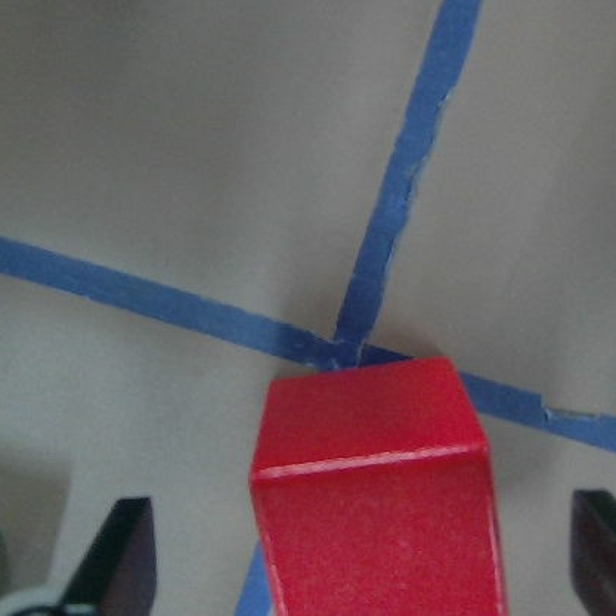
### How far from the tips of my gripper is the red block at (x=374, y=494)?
2.3 centimetres away.

